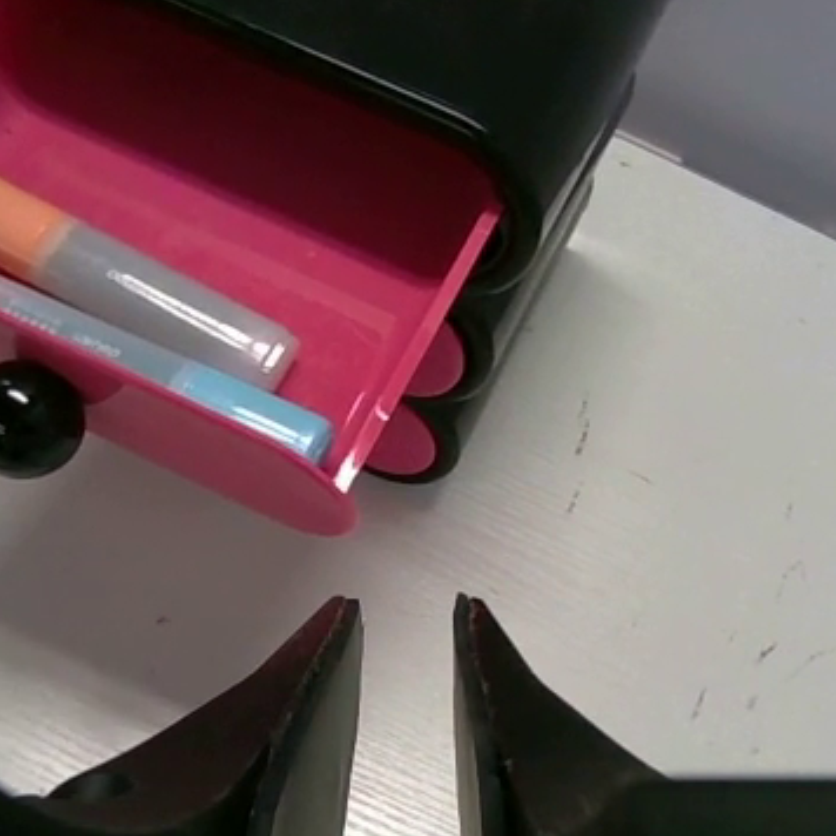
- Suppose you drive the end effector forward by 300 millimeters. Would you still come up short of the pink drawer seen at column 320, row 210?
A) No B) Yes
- A
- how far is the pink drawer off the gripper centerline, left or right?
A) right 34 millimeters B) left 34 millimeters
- B
